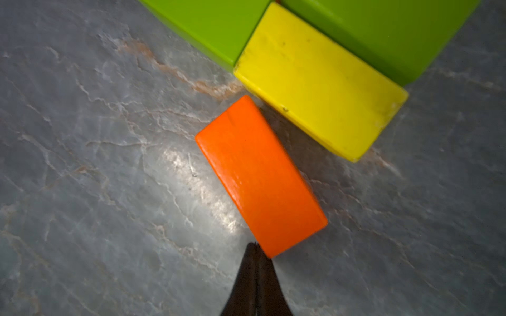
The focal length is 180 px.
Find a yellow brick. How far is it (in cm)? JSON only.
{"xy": [329, 92], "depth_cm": 6.6}
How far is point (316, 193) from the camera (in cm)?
9.9
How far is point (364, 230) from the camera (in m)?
0.10
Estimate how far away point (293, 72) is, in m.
0.07
